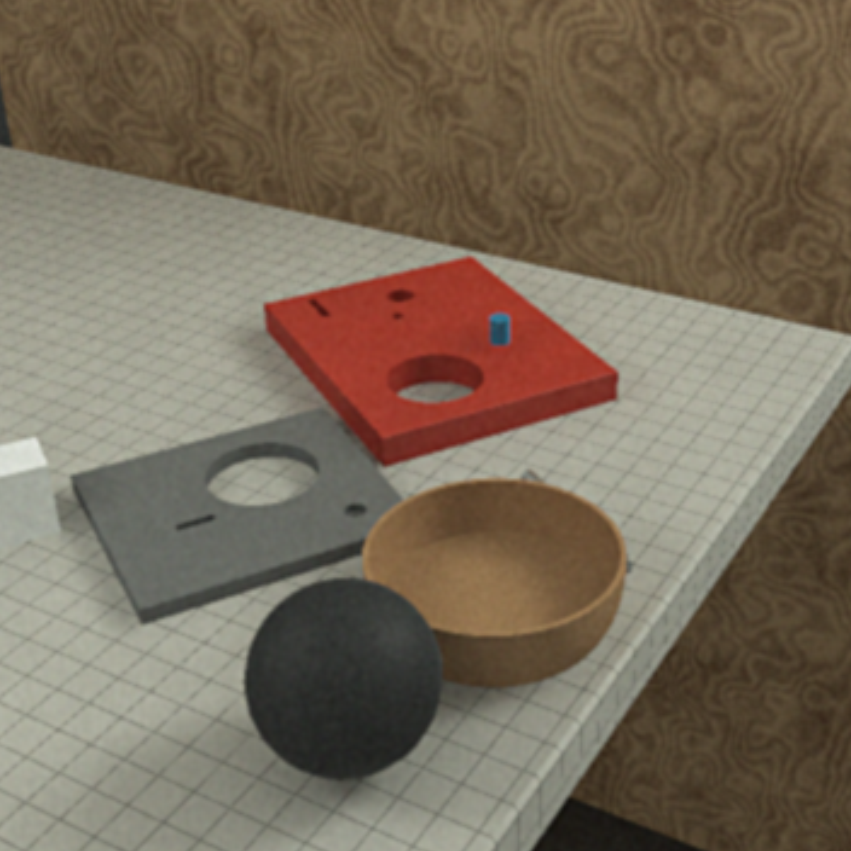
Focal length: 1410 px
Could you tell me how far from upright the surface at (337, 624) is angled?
approx. 71°

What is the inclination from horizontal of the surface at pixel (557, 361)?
approx. 0°

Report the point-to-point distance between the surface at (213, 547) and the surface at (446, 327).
approx. 0.201m

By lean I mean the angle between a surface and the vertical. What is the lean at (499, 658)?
approx. 6°

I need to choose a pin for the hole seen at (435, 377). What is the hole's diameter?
approx. 0.048m

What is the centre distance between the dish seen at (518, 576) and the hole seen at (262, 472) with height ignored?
approx. 0.137m

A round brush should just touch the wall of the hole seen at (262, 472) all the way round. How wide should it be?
approx. 0.051m

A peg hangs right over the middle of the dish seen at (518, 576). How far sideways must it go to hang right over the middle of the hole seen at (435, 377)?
approx. 0.163m

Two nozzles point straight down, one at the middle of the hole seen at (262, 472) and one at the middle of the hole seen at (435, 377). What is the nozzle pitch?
approx. 0.103m

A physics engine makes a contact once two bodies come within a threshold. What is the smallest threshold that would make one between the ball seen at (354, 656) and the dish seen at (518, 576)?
approx. 0.007m

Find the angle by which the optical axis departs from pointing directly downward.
approx. 59°

